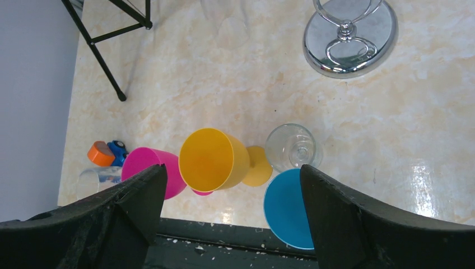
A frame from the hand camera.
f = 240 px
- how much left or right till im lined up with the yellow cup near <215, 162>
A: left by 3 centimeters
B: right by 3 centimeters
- A
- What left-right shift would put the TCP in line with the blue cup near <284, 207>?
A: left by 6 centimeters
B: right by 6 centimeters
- B
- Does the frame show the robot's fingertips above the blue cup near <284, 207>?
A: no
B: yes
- B
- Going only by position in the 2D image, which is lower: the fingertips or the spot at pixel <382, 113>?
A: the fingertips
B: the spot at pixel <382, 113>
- A
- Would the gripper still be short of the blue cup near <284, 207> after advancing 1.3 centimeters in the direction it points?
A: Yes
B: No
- A
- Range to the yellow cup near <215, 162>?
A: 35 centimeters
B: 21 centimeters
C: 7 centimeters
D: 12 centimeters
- A
